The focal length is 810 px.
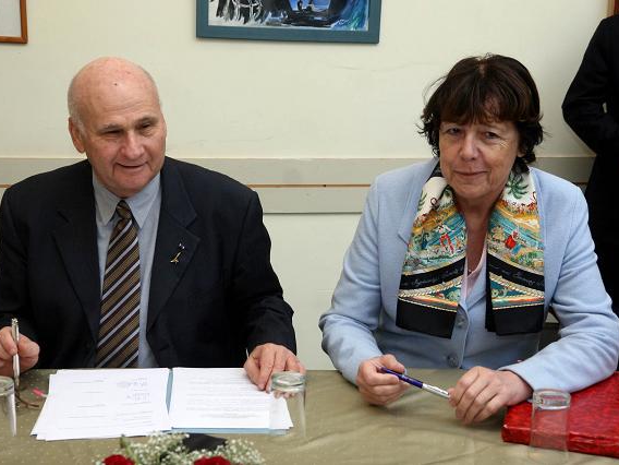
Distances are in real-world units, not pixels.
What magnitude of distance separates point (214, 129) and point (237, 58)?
328mm

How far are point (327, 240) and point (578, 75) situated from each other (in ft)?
4.43

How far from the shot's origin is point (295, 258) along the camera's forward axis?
3802mm

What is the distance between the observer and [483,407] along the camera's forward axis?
67.8 inches

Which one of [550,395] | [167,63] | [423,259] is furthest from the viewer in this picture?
[167,63]

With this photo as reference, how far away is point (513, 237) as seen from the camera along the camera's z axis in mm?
2174

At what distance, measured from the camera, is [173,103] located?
3.56 meters

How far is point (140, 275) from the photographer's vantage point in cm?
222

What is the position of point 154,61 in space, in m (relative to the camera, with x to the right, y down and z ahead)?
(-0.68, -0.74, 3.50)

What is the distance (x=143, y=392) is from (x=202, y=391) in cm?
13

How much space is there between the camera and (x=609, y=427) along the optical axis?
1669 millimetres

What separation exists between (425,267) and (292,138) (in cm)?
162

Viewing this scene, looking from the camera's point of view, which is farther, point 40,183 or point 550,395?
point 40,183

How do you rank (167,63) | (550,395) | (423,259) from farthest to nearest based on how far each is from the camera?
(167,63)
(423,259)
(550,395)

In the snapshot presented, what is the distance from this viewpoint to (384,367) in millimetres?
1844

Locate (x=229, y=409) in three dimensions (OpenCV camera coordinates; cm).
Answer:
(-17, 38, 175)

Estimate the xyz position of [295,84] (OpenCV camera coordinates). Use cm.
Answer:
(-6, -66, 363)

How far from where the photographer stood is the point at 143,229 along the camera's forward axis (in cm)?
229

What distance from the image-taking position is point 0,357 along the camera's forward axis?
1.89 meters

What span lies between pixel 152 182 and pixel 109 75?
0.33m

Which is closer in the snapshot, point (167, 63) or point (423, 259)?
point (423, 259)

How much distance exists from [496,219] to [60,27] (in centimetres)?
215

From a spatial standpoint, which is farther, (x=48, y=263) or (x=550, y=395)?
(x=48, y=263)
